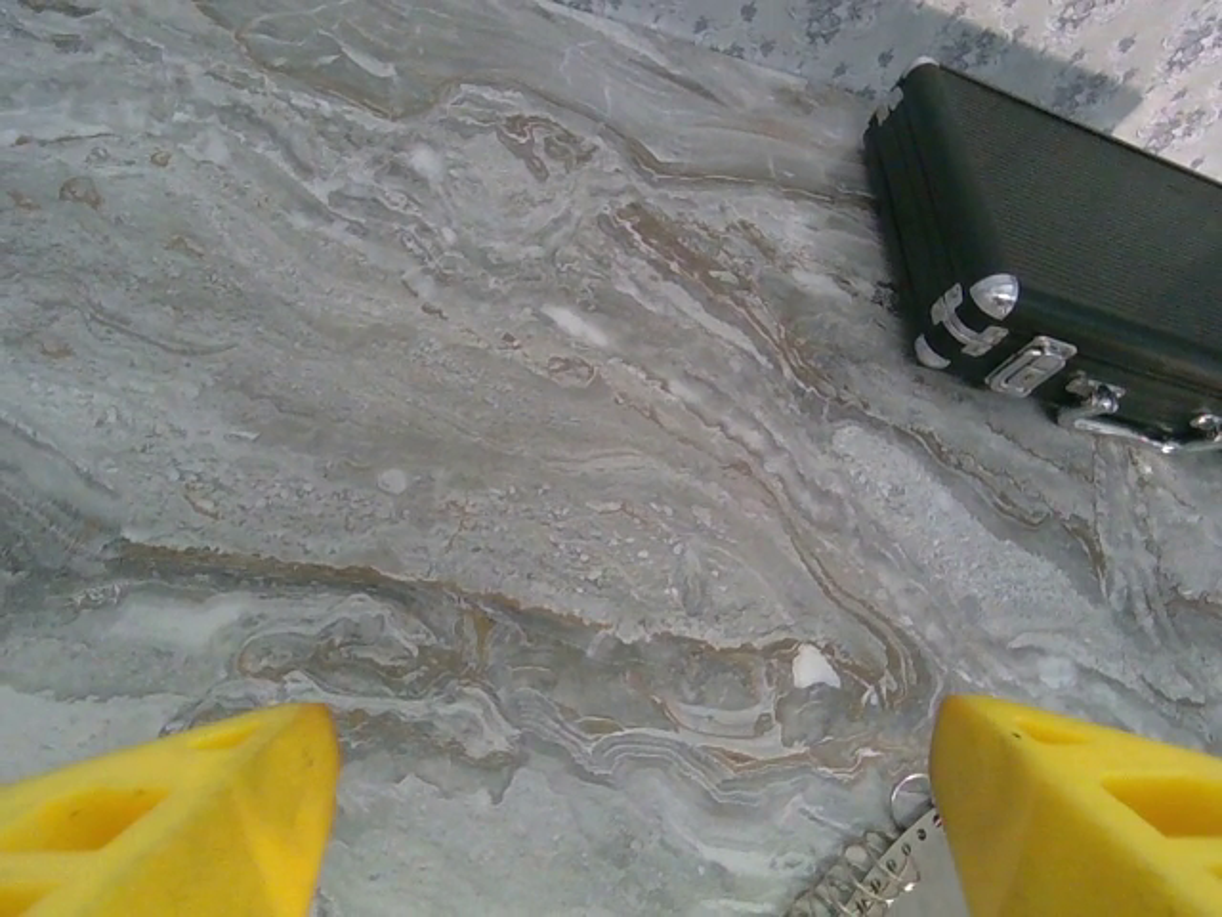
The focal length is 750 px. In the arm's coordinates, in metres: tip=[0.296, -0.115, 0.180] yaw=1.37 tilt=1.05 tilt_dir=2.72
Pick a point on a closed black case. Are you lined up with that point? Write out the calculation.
Closed black case: pixel (1070, 230)
Going straight down, the gripper lands at: (431, 851)
Gap right in the picture ≈ 0.288 m
Gap up in the picture ≈ 0.305 m
Picture right, in the arm's axes = (cos(yaw), sin(yaw)) = (cos(1.37), sin(1.37)) = (0.199, 0.980)
Picture up, in the arm's axes = (-sin(yaw), cos(yaw)) = (-0.980, 0.199)
Move = gap right × picture right + gap up × picture up = 0.288 × (0.199, 0.980) + 0.305 × (-0.980, 0.199) = (-0.242, 0.343) m
Goal = tip + move = (0.296, -0.115) + (-0.242, 0.343) = (0.054, 0.228) m
Length of the move = √((-0.242)² + 0.343²) = 0.420 m
Lined up (within 0.02 m)? 0.420 ≥ 0.02, so no
